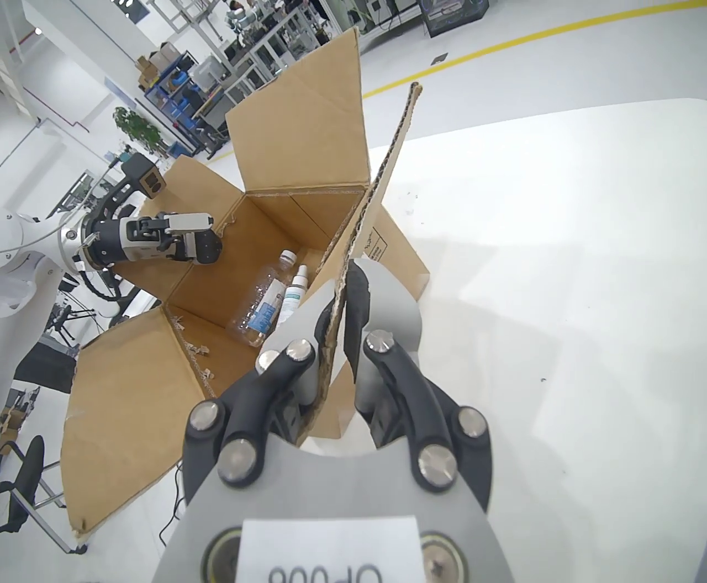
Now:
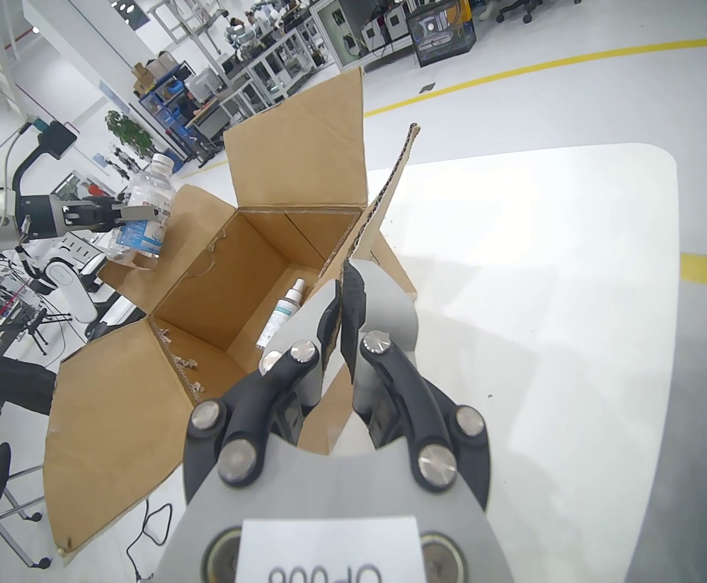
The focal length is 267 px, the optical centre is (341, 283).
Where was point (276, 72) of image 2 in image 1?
[279, 54]
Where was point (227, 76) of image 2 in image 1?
[230, 63]
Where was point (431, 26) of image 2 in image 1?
out of view
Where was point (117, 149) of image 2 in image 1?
[127, 145]
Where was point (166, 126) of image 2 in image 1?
[173, 119]
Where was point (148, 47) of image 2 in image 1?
[150, 39]
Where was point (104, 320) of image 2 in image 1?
[126, 314]
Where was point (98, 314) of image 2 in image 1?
[120, 308]
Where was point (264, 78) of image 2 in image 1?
[268, 61]
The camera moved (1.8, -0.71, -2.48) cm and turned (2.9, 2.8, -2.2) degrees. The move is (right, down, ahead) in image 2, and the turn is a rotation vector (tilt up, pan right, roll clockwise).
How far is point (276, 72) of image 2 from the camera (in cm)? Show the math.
Same point in image 1: (279, 54)
Lens distortion: too large to triangulate
Depth ≈ 443.2 cm
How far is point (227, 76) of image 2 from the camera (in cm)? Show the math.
Same point in image 1: (230, 63)
Lens distortion: too large to triangulate
Depth ≈ 477.1 cm
